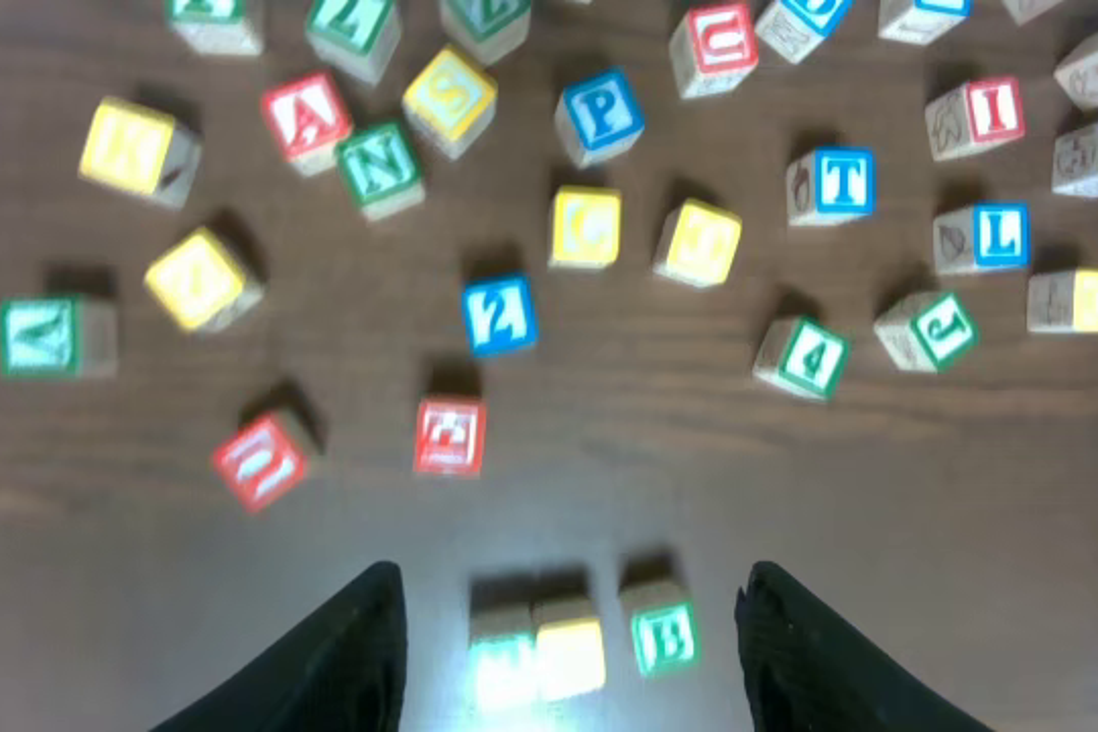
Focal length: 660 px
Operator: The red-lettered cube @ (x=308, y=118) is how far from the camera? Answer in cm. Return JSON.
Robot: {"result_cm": 28.2}
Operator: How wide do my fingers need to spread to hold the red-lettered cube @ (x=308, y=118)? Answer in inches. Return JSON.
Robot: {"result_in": 1.3}
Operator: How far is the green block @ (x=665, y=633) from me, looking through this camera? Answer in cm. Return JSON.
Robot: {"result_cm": 30.9}
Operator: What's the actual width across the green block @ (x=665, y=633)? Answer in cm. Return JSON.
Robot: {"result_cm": 3.0}
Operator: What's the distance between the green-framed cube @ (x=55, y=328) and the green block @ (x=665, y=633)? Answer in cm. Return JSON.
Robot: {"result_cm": 29.5}
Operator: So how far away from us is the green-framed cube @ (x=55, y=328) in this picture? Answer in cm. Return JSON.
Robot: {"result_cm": 26.9}
